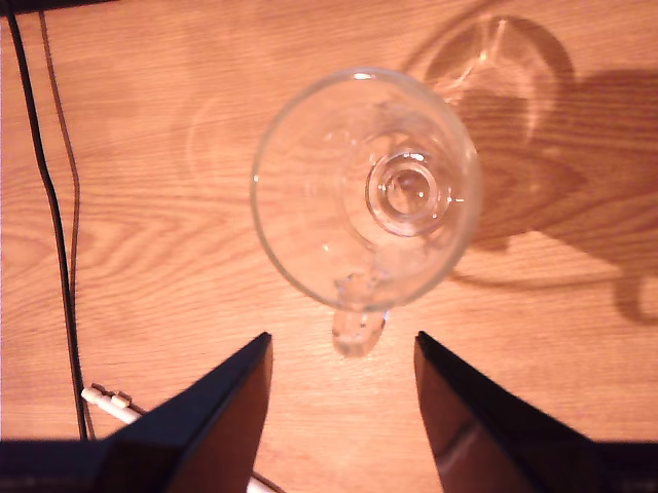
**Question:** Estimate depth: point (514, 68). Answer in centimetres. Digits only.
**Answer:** 21.5

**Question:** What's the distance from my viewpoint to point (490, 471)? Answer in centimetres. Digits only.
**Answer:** 8.3

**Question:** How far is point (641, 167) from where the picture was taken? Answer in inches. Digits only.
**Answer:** 8.0

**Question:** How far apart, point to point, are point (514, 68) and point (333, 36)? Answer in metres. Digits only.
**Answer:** 0.090

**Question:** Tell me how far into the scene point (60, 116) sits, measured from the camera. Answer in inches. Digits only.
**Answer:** 11.6

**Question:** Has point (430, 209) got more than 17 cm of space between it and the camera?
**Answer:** yes

